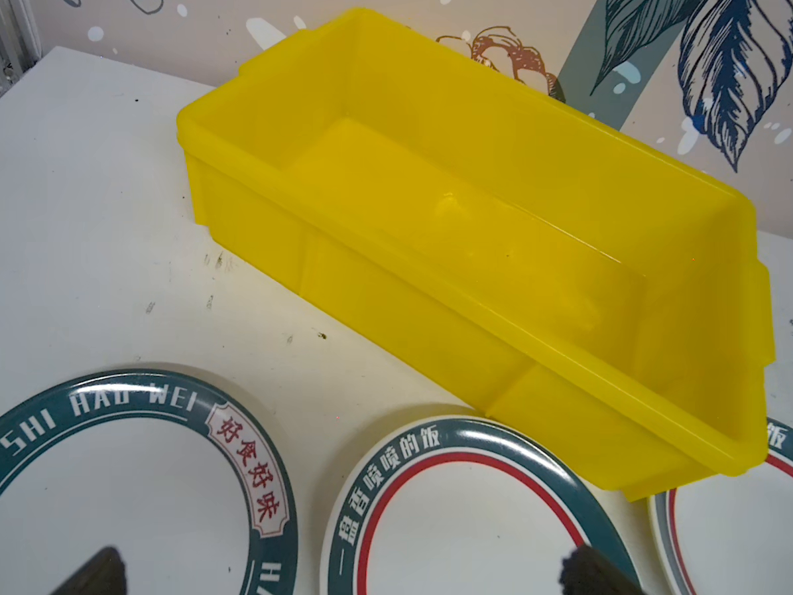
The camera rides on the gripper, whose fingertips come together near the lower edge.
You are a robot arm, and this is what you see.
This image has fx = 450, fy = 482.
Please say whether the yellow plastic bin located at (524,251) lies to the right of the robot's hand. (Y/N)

Y

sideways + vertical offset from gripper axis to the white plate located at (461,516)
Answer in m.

right by 0.074 metres, then down by 0.134 metres

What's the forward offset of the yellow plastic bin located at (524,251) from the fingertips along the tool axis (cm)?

about 32.6 centimetres

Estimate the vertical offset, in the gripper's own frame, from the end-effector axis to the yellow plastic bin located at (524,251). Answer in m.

down by 0.049 metres

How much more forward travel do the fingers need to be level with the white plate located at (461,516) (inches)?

about 4.9 inches

